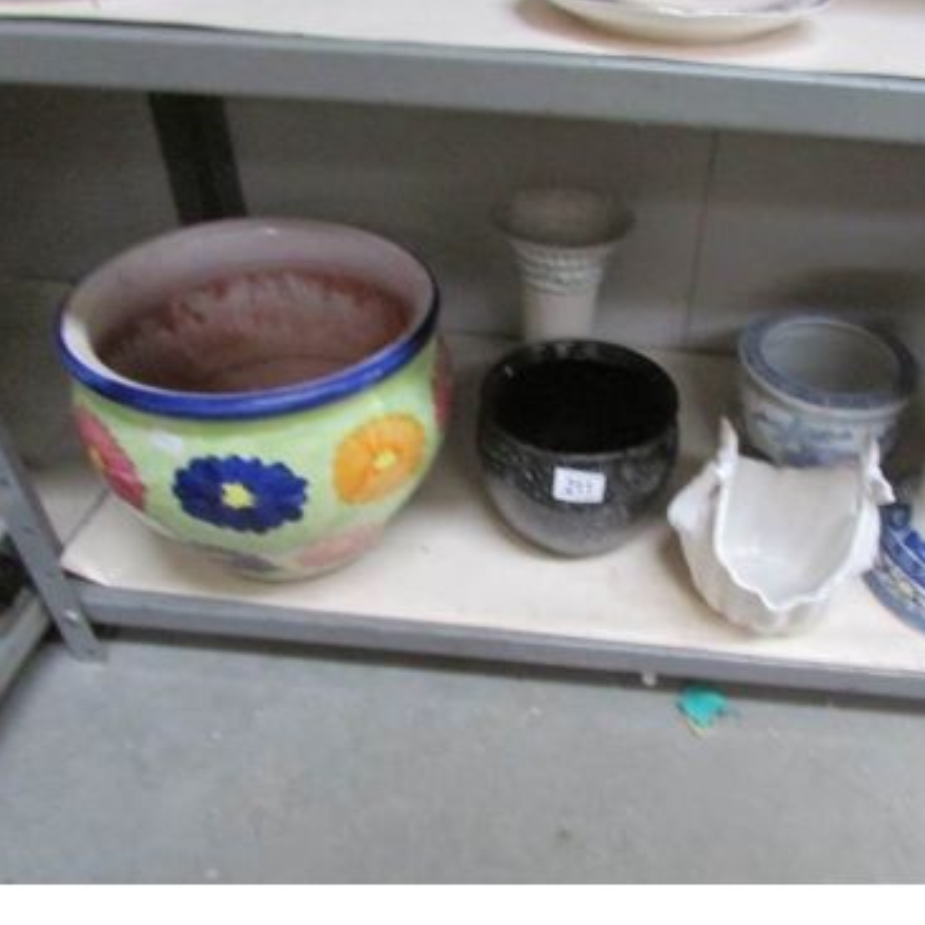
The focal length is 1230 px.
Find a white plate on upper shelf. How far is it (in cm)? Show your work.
Pixel: (691, 16)
Edge pixels: (552, 1), (825, 6)
Span in pixels = sqrt((825 - 552)**2 + (6 - 1)**2) = 273 px
Real span ~ 19.3 cm
Depth = focal length * real span / span in pixels = 1230 * 19.3 / 273 = 87.0 cm
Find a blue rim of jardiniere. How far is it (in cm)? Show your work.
Pixel: (266, 395)
Edge pixels: (74, 375), (433, 329)
Span in pixels = sqrt((433 - 74)**2 + (375 - 329)**2) = 362 px
Real span ~ 29.5 cm
Depth = focal length * real span / span in pixels = 1230 * 29.5 / 362 = 100.2 cm
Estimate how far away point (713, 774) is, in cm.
119.6
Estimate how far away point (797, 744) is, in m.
1.22
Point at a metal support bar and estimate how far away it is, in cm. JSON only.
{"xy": [554, 650], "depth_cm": 117.9}
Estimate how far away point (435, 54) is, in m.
0.87
